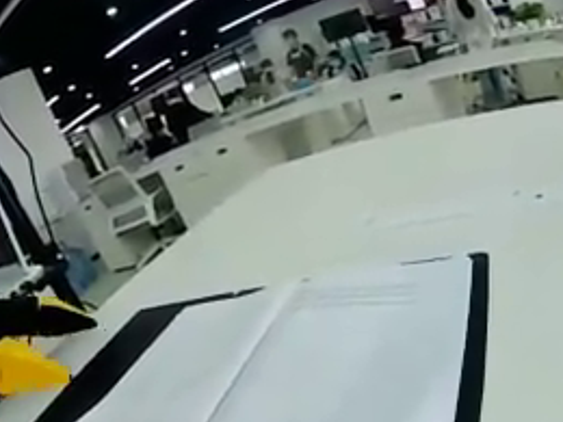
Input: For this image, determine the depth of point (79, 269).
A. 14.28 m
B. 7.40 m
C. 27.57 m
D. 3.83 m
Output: D
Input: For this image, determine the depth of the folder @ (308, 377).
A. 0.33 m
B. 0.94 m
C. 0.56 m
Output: A
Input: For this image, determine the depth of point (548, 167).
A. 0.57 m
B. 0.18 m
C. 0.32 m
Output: A
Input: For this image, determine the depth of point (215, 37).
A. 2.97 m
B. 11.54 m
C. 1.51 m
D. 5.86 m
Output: D
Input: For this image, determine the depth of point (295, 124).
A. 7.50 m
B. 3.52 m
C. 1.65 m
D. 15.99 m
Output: B
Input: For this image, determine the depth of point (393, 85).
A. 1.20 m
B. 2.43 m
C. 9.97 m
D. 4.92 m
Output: B
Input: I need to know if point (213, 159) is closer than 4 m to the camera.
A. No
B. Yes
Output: B
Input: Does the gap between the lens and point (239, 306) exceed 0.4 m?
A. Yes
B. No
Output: A
